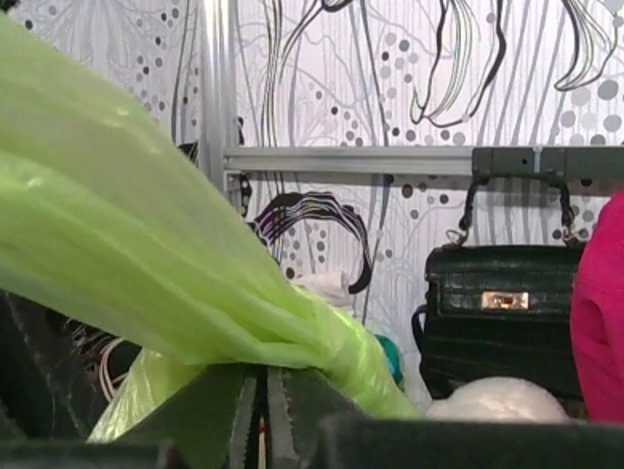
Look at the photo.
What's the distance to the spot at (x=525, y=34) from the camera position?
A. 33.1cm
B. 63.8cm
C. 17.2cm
B. 63.8cm
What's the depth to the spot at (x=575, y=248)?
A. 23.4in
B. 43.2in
A. 23.4in
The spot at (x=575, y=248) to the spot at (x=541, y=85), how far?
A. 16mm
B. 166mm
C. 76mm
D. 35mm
B. 166mm
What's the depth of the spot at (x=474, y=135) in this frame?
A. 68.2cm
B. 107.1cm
A. 68.2cm
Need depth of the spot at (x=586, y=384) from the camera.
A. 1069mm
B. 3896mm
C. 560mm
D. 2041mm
C. 560mm
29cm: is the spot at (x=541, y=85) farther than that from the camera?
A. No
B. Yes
B. Yes
